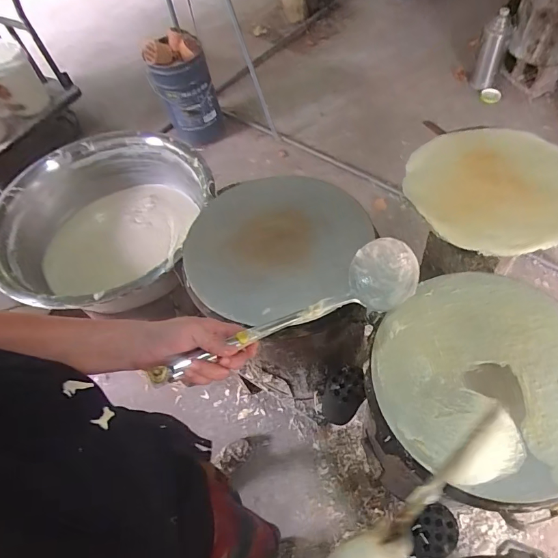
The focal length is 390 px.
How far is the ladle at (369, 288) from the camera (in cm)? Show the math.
Opposite edges: (157, 383), (402, 241)
True size ≈ 34.3 cm
Size in the image = √((402 − 157)² + (383 − 241)²) = 283 px
Depth = focal length × true size ÷ size in the image = 390 × 34.3 ÷ 283 = 47.3 cm
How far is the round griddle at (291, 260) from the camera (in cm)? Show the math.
Opposite edges: (186, 236), (376, 236)
True size ≈ 39.1 cm
Size in the image = 376 − 186 = 190 px
Depth = focal length × true size ÷ size in the image = 390 × 39.1 ÷ 190 = 80.3 cm
